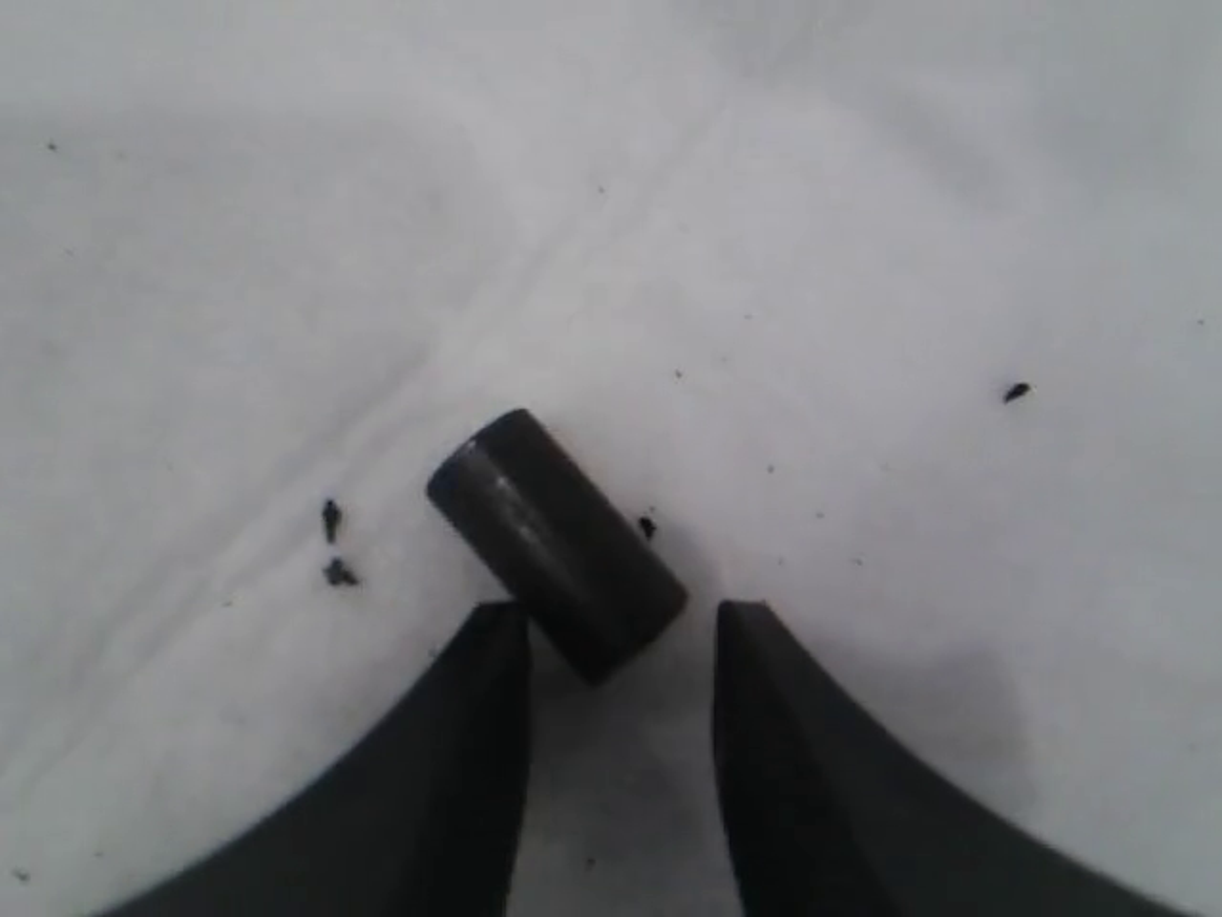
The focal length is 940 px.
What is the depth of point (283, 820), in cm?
7.2
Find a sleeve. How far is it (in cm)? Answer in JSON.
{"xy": [556, 543], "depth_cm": 11.6}
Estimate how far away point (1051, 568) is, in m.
0.142
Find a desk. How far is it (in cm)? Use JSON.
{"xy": [877, 191], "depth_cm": 15.5}
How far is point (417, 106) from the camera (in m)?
0.144
